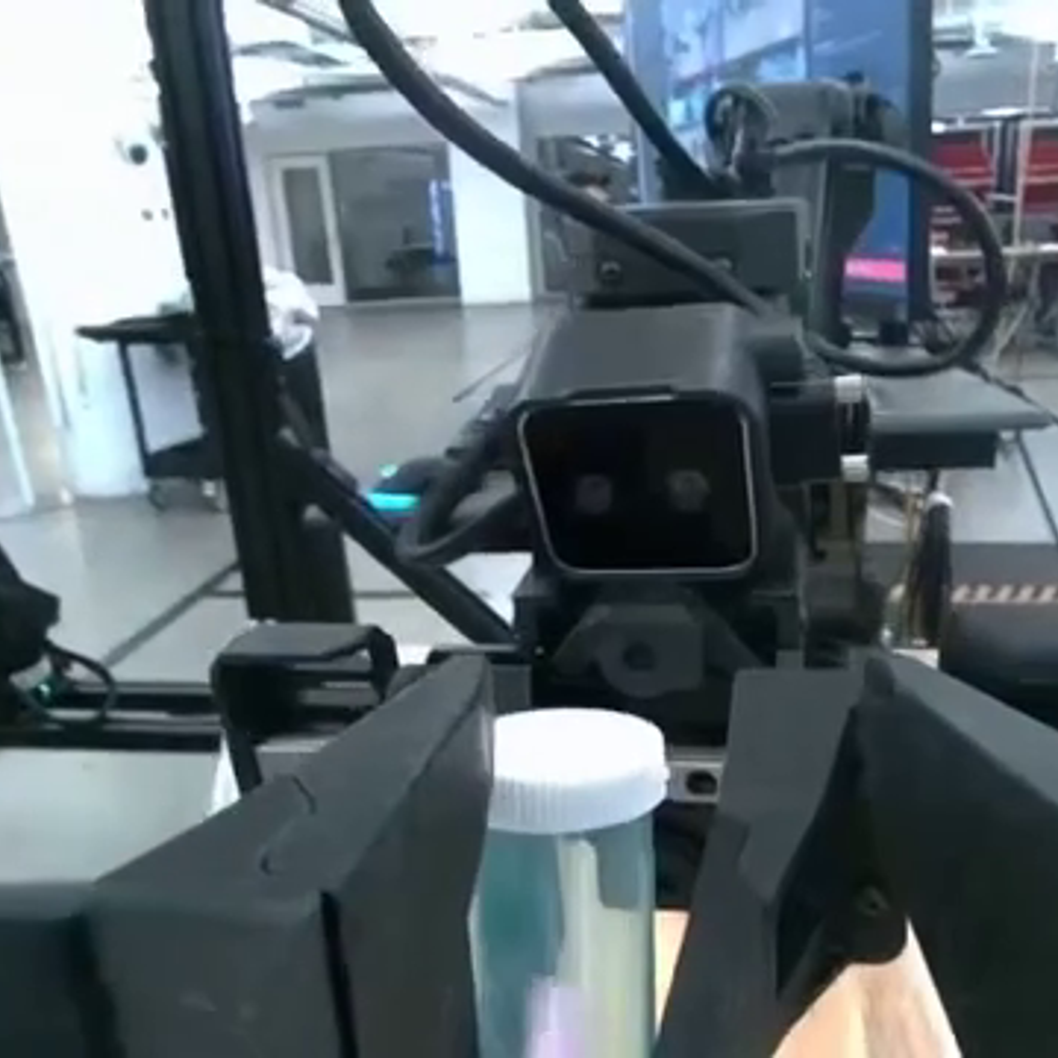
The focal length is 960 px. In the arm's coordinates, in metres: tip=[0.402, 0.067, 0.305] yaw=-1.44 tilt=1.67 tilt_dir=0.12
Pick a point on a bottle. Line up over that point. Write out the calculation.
Bottle: at (577, 853)
Going straight down, the gripper lands at: (686, 770)
Error right in the picture: about -0.013 m
Error up in the picture: about -0.006 m
Picture right, in the arm's axes = (cos(yaw), sin(yaw)) = (cos(-1.44), sin(-1.44)) = (0.130, -0.991)
Picture up, in the arm's axes = (-sin(yaw), cos(yaw)) = (0.991, 0.130)
Move = error right * picture right + error up * picture up = -0.013 * (0.130, -0.991) + (-0.006) * (0.991, 0.130) = (-0.008, 0.012) m
Goal = tip + move = (0.402, 0.067) + (-0.008, 0.012) = (0.394, 0.079) m
Length of the move = sqrt((-0.008)^2 + 0.012^2) = 0.014 m
Lined up already (within 0.02 m)? 0.014 < 0.02, so yes
